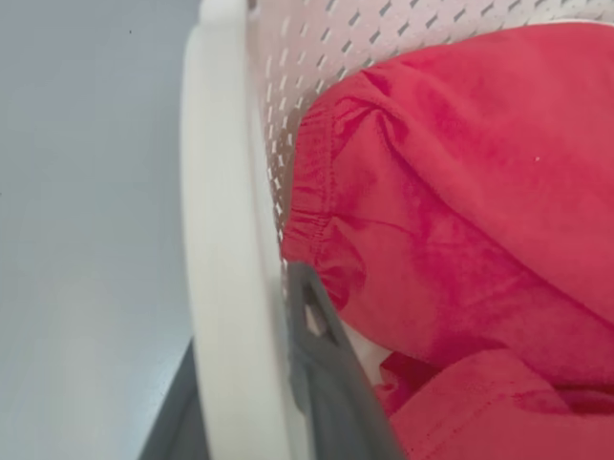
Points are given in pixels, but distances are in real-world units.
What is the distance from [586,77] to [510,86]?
0.028 meters

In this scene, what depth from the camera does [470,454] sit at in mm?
143

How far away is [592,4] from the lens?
0.585 feet

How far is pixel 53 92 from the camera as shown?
0.672 feet

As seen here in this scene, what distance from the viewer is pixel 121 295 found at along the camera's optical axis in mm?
200

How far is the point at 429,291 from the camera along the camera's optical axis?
156mm

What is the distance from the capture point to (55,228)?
0.200 metres

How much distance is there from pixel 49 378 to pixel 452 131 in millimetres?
187

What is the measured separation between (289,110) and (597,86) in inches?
4.05

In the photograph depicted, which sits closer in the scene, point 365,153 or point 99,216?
point 365,153

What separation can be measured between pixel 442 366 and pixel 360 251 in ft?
0.156

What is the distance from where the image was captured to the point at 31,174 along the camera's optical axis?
0.658ft

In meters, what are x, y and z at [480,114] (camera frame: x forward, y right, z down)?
(0.153, 0.056, -0.038)

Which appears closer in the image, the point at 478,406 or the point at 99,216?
the point at 478,406

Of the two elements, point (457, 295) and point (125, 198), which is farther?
point (125, 198)

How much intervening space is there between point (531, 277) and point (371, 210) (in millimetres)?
54

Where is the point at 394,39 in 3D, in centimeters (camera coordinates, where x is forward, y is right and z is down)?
(16.4, 3.1, -6.7)

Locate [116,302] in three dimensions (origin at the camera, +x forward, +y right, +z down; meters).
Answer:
(0.199, -0.082, 0.031)

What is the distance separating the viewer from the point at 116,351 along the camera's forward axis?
197 millimetres

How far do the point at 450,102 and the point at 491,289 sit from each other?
6.2 cm

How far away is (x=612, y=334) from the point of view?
0.156 metres
